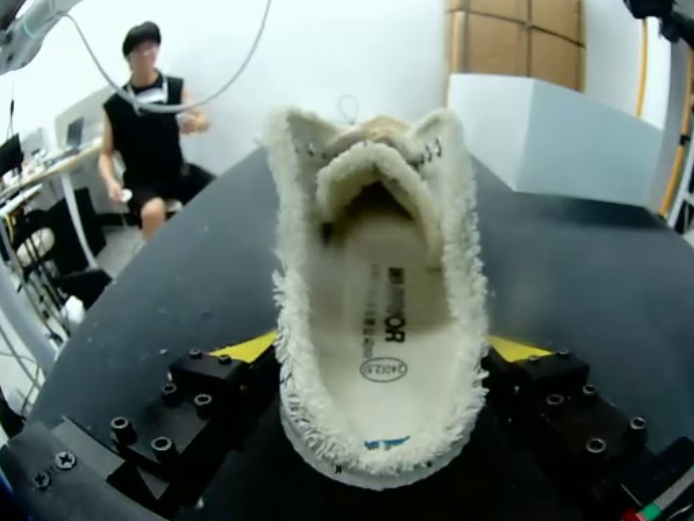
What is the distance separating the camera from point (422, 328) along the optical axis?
0.347 ft

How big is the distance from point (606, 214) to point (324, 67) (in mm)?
1428

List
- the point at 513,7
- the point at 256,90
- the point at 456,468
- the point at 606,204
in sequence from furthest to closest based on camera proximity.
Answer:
the point at 256,90 → the point at 513,7 → the point at 606,204 → the point at 456,468

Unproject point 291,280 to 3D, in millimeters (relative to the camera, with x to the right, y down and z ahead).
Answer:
(-19, 7, 99)

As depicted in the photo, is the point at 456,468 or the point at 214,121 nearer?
the point at 456,468

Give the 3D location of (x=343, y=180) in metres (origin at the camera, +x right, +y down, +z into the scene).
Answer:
(-0.002, -0.033, 0.116)

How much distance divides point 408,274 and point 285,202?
0.196 ft

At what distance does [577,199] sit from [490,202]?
0.153 metres

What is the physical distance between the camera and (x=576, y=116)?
22.9 centimetres

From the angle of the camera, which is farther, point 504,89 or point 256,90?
point 256,90

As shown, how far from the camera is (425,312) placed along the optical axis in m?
0.111

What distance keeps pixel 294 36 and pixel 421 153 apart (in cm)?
152.7

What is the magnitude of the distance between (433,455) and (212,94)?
71.50 inches

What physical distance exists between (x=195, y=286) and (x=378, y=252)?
13.0 cm

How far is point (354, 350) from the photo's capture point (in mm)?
103

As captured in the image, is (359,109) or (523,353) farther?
(359,109)

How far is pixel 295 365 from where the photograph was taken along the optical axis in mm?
85

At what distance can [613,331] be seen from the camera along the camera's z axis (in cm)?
12.0

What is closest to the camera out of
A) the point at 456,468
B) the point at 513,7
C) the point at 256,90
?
the point at 456,468

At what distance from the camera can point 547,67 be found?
36.92 inches

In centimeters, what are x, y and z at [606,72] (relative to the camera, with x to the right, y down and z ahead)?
(135.5, -99.1, 80.7)

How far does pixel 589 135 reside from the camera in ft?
0.786

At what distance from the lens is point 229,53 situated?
120.0 cm
